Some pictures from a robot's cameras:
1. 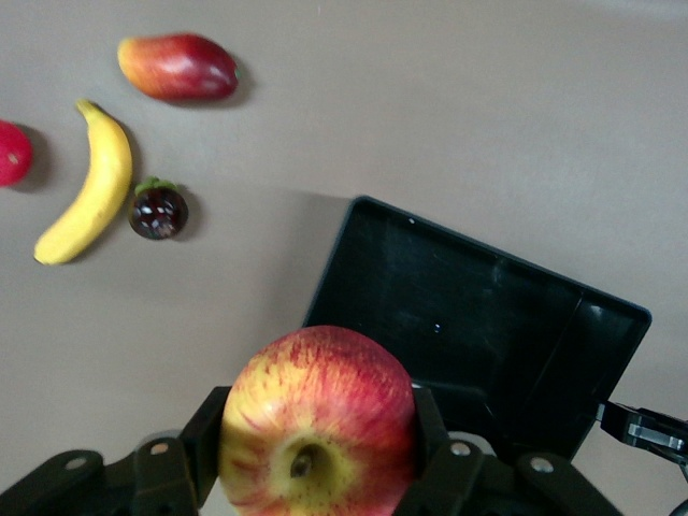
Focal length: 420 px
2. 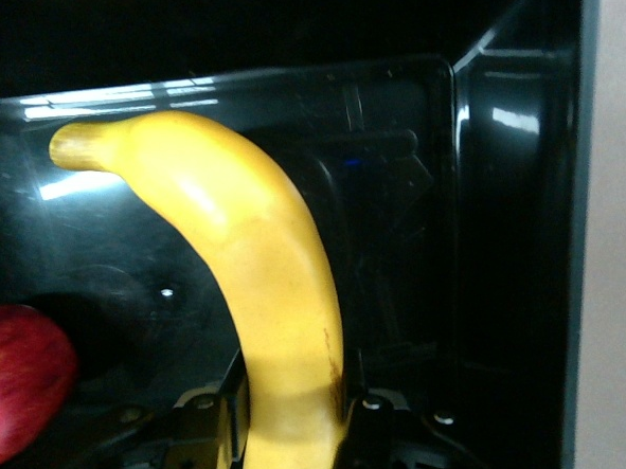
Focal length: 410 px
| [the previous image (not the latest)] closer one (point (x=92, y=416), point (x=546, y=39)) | point (x=546, y=39) |
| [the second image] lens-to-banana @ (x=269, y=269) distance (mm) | 123 |
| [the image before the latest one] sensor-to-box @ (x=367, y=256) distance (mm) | 495 |
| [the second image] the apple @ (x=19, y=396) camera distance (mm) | 184 |
